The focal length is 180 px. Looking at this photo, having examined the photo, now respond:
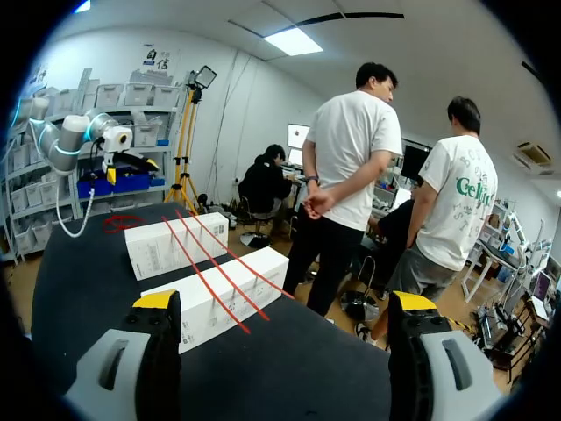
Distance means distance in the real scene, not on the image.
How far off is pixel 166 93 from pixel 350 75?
2881 mm

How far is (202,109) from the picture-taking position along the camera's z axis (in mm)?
2054

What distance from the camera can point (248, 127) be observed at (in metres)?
2.793

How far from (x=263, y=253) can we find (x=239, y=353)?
0.669 feet

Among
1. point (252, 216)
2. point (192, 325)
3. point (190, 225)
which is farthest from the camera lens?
point (252, 216)

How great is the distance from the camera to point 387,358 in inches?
9.70

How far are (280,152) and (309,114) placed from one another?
8.357 feet

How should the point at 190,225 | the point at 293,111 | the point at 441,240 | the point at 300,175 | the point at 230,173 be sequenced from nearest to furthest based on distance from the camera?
the point at 190,225, the point at 441,240, the point at 300,175, the point at 230,173, the point at 293,111

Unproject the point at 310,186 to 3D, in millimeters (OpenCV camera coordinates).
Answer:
(116, -129, 839)

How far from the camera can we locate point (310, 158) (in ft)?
2.908

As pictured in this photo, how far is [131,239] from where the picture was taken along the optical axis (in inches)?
11.32

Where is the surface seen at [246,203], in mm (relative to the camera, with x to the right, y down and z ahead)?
(-385, -114, 1812)

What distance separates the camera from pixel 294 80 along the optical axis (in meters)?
3.056

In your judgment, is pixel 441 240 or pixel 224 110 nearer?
pixel 441 240

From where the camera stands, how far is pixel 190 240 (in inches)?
16.02

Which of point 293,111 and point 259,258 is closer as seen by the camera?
point 259,258

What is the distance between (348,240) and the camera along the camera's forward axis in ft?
2.627

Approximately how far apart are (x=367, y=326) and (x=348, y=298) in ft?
1.013

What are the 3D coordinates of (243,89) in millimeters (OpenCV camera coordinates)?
(-670, -1990, 2389)

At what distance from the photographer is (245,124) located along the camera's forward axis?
2.732 m

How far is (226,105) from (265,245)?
209.0 cm

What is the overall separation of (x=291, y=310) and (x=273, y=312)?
40 millimetres
